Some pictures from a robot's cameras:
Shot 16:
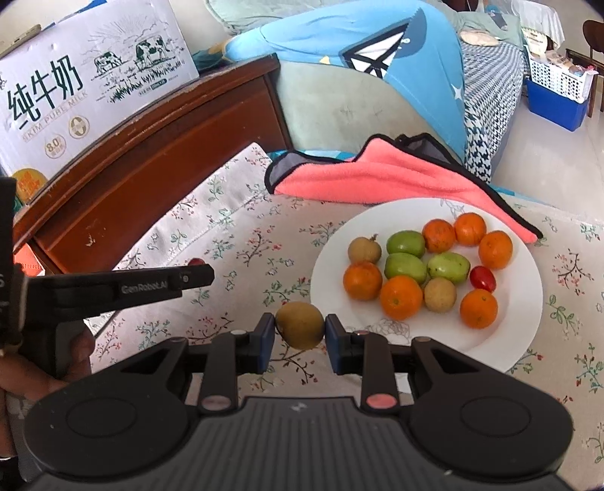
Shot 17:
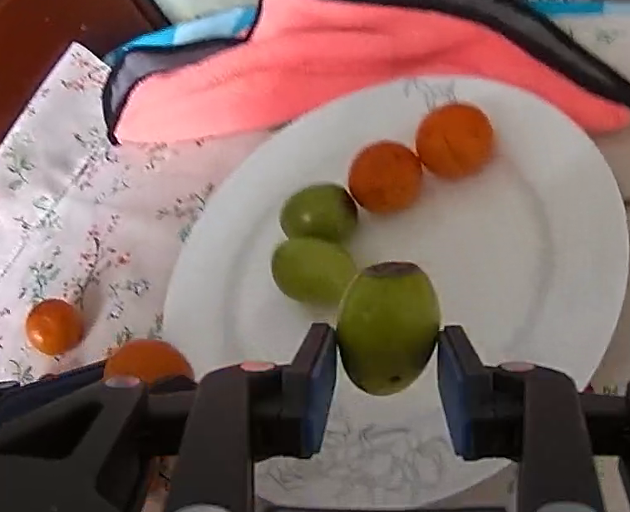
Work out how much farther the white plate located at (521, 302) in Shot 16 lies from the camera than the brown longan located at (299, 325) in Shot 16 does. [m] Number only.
0.036
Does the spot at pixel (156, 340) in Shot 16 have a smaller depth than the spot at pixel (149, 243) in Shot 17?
Yes.
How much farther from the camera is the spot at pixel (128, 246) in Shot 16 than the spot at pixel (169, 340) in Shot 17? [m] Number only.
0.066
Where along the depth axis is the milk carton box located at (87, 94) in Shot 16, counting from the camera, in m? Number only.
0.248
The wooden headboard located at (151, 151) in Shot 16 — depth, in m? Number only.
0.325
